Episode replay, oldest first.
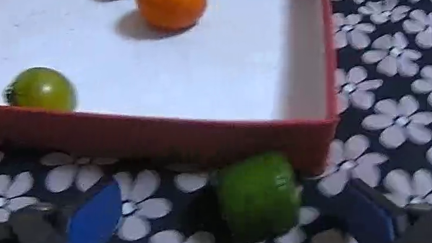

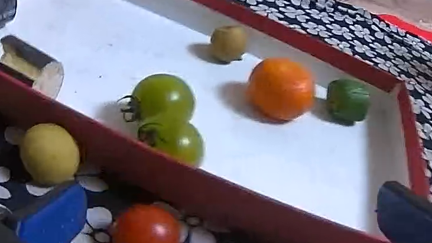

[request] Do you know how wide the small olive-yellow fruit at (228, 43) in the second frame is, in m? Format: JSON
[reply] {"estimate_m": 0.028}
